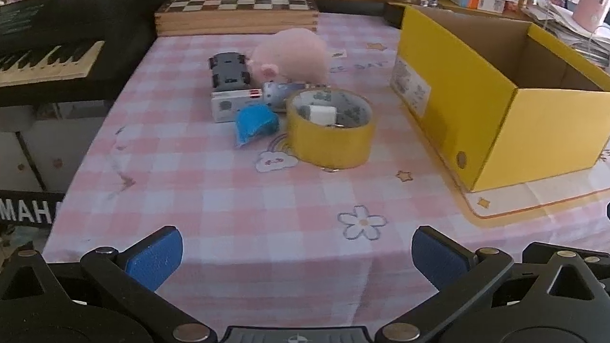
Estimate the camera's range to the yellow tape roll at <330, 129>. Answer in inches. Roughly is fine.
12 inches

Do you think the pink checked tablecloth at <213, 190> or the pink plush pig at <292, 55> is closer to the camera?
the pink checked tablecloth

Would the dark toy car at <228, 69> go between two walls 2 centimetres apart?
no

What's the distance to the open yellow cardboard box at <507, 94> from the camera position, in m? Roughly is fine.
0.26 metres

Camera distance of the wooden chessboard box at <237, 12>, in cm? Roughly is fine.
58 centimetres

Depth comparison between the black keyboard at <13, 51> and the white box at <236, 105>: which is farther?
the black keyboard

